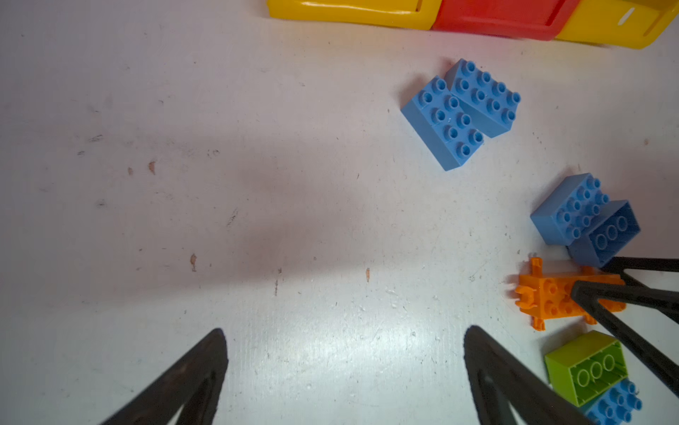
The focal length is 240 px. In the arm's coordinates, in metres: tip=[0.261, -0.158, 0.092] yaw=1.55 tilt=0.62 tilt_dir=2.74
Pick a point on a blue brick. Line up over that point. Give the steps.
Blue brick: at (435, 114)
Spot straight below the gripper: (312, 294)
Error right in the picture ≈ 0.088 m
Error up in the picture ≈ 0.125 m
Picture right, in the arm's axes = (cos(yaw), sin(yaw)) = (cos(1.55), sin(1.55)) = (0.021, 1.000)
Picture up, in the arm's axes = (-sin(yaw), cos(yaw)) = (-1.000, 0.021)
Move = error right × picture right + error up × picture up = 0.088 × (0.021, 1.000) + 0.125 × (-1.000, 0.021) = (-0.123, 0.091) m
Goal = tip + move = (0.261, -0.158) + (-0.123, 0.091) = (0.138, -0.067) m
Distance to move = √((-0.123)² + 0.091²) = 0.153 m
Already lined up (within 0.02 m)? 0.153 ≥ 0.02, so no
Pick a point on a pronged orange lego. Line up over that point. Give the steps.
Pronged orange lego: at (545, 301)
Spot straight below the gripper: (312, 294)
Error right in the picture ≈ 0.197 m
Error up in the picture ≈ -0.014 m
Picture right, in the arm's axes = (cos(yaw), sin(yaw)) = (cos(1.55), sin(1.55)) = (0.021, 1.000)
Picture up, in the arm's axes = (-sin(yaw), cos(yaw)) = (-1.000, 0.021)
Move = error right × picture right + error up × picture up = 0.197 × (0.021, 1.000) + (-0.014) × (-1.000, 0.021) = (0.018, 0.197) m
Goal = tip + move = (0.261, -0.158) + (0.018, 0.197) = (0.279, 0.039) m
Distance to move = √(0.018² + 0.197²) = 0.198 m
Already lined up (within 0.02 m)? 0.198 ≥ 0.02, so no
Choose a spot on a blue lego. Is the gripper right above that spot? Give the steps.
Blue lego: at (567, 213)
Spot straight below the gripper: (312, 294)
Error right in the picture ≈ 0.218 m
Error up in the picture ≈ 0.057 m
Picture right, in the arm's axes = (cos(yaw), sin(yaw)) = (cos(1.55), sin(1.55)) = (0.021, 1.000)
Picture up, in the arm's axes = (-sin(yaw), cos(yaw)) = (-1.000, 0.021)
Move = error right × picture right + error up × picture up = 0.218 × (0.021, 1.000) + 0.057 × (-1.000, 0.021) = (-0.052, 0.219) m
Goal = tip + move = (0.261, -0.158) + (-0.052, 0.219) = (0.209, 0.061) m
Distance to move = √((-0.052)² + 0.219²) = 0.225 m
Lined up (within 0.02 m)? 0.225 ≥ 0.02, so no
